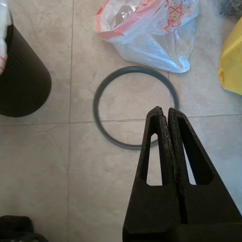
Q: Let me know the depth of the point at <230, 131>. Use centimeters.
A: The point at <230, 131> is at a depth of 63.0 centimetres.
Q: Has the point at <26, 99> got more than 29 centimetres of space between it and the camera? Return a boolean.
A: true
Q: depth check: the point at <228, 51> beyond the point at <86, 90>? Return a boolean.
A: false
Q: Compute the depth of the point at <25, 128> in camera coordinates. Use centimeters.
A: The estimated depth of the point at <25, 128> from the camera is 70.7 centimetres.
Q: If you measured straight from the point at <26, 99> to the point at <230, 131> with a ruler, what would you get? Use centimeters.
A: A string stretched from the point at <26, 99> to the point at <230, 131> would measure 58.5 centimetres.
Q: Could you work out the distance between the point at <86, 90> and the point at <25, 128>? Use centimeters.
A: A straight line from the point at <86, 90> to the point at <25, 128> would be 21.5 centimetres long.
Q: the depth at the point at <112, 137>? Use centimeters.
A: The camera sees the point at <112, 137> at a depth of 67.1 centimetres.
